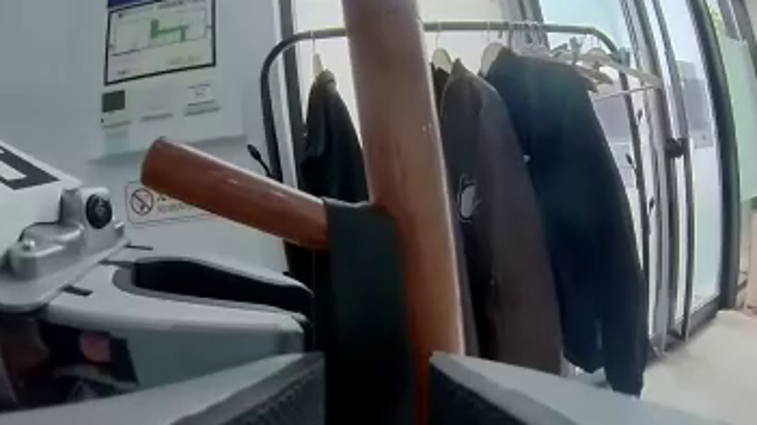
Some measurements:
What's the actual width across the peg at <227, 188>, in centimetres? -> 1.6 centimetres
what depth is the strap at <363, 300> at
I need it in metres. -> 0.108 metres
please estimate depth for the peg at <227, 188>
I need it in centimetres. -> 9.5 centimetres
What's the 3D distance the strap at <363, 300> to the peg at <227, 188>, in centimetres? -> 5.8 centimetres
